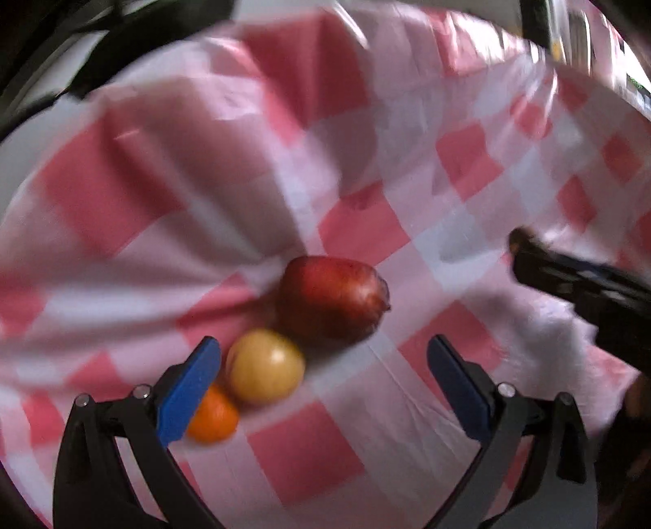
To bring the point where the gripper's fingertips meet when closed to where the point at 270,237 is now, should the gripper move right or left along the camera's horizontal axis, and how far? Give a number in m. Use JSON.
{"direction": "left", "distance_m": 0.030}

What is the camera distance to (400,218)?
174mm

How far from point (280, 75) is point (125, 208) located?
8.8cm

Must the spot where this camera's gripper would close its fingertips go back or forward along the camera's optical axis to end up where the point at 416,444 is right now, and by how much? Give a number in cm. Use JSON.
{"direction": "back", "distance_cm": 2.4}

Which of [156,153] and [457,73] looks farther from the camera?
[457,73]

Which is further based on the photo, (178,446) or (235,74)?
(178,446)

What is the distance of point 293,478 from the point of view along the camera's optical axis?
0.11 metres

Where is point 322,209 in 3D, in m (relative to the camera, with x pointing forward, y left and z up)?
(0.152, 0.001, 0.036)

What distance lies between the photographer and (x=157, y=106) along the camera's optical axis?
0.196 ft

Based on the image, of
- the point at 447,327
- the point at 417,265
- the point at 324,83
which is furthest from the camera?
the point at 417,265

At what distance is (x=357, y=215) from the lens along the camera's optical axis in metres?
0.17

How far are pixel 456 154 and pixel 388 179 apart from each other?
0.07 meters

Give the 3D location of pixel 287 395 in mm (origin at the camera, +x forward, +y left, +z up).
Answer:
(140, 23, -79)

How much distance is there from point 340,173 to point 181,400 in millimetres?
142

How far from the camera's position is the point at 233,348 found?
123 millimetres

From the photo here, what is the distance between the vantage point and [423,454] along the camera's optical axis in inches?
3.99

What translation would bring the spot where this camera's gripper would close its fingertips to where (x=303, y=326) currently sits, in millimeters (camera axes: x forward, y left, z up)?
(2, 11, 3)

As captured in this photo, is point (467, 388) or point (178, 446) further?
point (178, 446)

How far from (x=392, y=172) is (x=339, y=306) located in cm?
10.2

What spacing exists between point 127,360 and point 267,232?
0.425ft

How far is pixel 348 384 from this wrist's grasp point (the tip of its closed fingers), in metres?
0.04

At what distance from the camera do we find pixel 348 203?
6.39 inches

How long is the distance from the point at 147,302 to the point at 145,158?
8.3cm

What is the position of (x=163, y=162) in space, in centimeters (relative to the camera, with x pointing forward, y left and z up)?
(7.7, 6.4, 4.2)

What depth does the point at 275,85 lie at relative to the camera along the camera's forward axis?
0.09 metres

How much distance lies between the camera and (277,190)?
4.43 inches

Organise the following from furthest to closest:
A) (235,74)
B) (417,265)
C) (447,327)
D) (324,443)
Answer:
(417,265) > (447,327) > (324,443) > (235,74)
